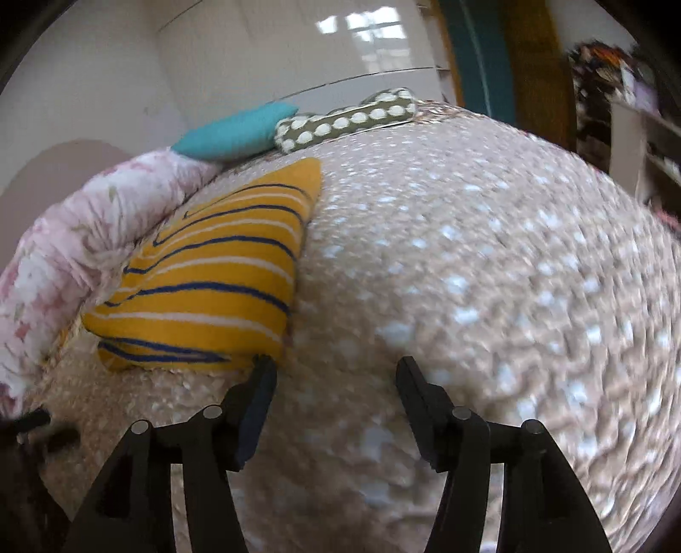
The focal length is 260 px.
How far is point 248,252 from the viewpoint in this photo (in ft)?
0.522

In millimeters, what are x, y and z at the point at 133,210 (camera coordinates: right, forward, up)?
(-521, 497, 211)

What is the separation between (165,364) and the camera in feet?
0.531

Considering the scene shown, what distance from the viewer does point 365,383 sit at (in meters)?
0.120

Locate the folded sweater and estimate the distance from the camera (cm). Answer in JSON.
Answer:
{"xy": [213, 281], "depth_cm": 14.5}

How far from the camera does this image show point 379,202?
0.257 meters

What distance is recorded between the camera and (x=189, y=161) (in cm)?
66.6

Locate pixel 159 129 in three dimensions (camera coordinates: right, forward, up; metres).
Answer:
(-1.379, 1.394, 1.274)

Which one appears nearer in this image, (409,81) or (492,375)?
(492,375)

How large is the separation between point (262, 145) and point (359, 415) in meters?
0.855

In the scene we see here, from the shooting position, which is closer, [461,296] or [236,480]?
[236,480]

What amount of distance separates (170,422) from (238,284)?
0.104 meters

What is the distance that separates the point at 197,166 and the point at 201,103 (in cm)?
159.2

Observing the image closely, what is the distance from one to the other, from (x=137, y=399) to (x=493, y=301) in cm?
26.1

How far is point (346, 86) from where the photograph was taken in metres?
1.545

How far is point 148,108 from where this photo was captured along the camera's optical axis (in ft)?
4.008

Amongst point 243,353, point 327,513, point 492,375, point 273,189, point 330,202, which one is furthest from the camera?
point 330,202

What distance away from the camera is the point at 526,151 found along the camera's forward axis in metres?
0.276

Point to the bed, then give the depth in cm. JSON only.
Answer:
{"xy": [490, 298], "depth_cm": 13.2}
